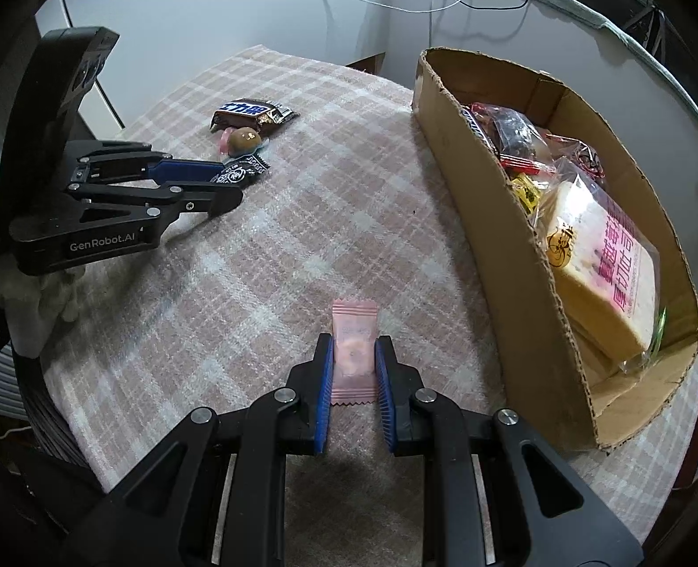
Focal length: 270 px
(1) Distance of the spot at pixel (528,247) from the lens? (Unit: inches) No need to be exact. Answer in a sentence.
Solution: The image puts the spot at pixel (528,247) at a depth of 3 inches.
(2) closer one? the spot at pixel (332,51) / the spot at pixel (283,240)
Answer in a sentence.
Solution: The nearer to the camera, of the spot at pixel (332,51) and the spot at pixel (283,240), is the spot at pixel (283,240).
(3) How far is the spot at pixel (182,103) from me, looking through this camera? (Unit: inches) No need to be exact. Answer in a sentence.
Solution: The range from the camera to the spot at pixel (182,103) is 9 inches.
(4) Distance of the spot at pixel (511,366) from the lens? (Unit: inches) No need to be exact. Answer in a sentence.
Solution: The camera sees the spot at pixel (511,366) at a depth of 4 inches.
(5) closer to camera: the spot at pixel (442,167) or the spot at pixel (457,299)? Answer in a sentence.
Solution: Comparing the spot at pixel (442,167) with the spot at pixel (457,299), the nearer to the camera is the spot at pixel (457,299).
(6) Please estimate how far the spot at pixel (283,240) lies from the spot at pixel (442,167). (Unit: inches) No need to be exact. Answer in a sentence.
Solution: A straight line from the spot at pixel (283,240) to the spot at pixel (442,167) would be 4 inches long.
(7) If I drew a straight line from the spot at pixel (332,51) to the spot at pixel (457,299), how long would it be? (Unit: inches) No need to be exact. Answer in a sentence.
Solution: The Euclidean distance from the spot at pixel (332,51) to the spot at pixel (457,299) measures 23 inches.
